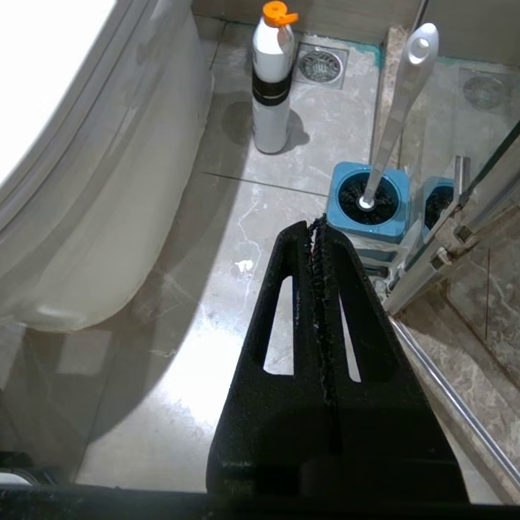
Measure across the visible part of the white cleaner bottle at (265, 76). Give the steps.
Physical span ~ 5.7 cm
Edge pixels: (252, 75), (291, 79)
Span in the image = sqrt((291 - 252)**2 + (79 - 75)**2) = 39 px
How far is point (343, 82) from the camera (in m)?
0.876
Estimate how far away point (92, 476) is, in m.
0.633
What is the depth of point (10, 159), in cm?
30.9
